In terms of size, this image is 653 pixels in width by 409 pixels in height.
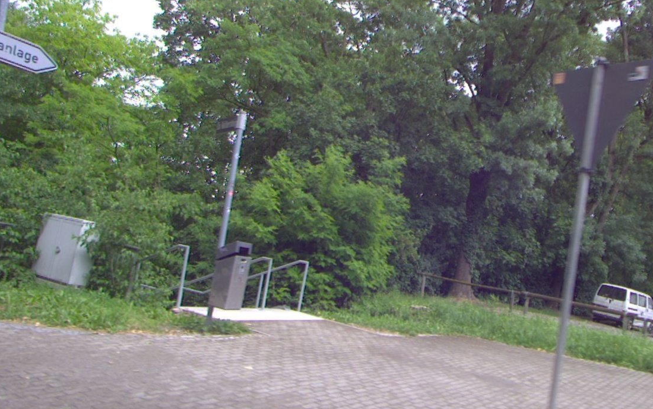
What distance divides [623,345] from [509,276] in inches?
543

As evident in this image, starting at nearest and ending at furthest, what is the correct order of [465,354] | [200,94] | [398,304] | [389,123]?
[465,354]
[398,304]
[200,94]
[389,123]

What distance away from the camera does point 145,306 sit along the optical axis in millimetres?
9340

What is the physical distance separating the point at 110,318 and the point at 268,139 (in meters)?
17.5

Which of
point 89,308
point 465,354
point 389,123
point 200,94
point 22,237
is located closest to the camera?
point 89,308

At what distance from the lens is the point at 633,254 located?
2662cm

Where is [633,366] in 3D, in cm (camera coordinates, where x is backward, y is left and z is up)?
(-1026, -580, -293)

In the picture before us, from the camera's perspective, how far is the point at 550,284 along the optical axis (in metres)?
26.9

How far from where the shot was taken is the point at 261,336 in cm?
793

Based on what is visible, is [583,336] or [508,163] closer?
[583,336]

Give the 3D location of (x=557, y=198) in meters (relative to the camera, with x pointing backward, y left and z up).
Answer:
(-29.45, -12.08, 0.36)

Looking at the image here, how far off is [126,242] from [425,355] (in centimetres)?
496

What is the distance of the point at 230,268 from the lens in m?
7.70

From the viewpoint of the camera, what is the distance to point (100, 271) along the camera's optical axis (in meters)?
9.79

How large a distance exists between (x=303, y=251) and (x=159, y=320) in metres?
9.22

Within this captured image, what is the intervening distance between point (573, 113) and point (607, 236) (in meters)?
27.1

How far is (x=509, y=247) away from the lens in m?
25.4

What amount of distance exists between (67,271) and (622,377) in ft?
29.6

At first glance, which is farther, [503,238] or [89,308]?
[503,238]

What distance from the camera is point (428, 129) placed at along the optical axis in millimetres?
22131

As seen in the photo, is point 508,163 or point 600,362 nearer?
point 600,362

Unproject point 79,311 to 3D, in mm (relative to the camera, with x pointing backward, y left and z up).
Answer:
(-7899, 3098, -1331)

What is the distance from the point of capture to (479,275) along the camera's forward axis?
2387 cm
